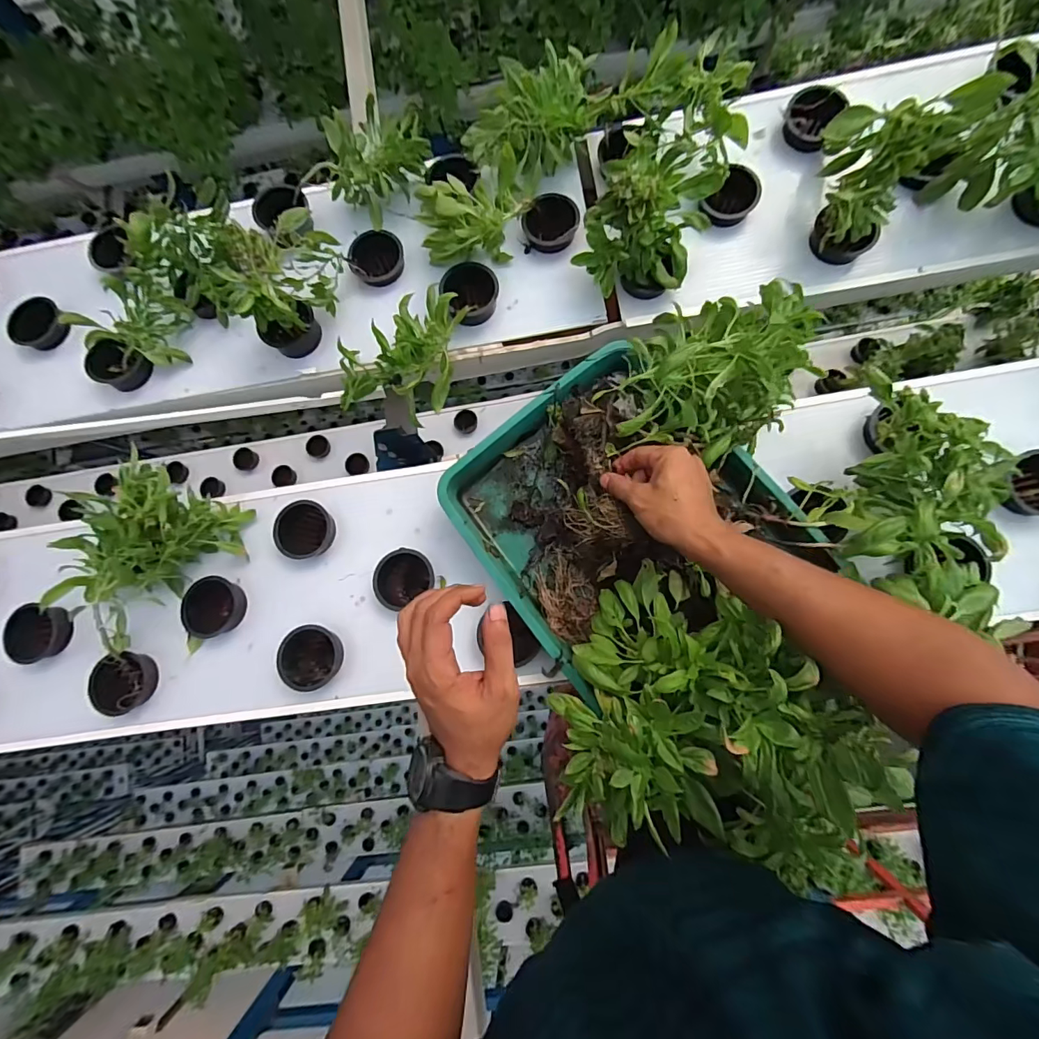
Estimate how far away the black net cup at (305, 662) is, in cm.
59.9
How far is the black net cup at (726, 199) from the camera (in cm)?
62.5
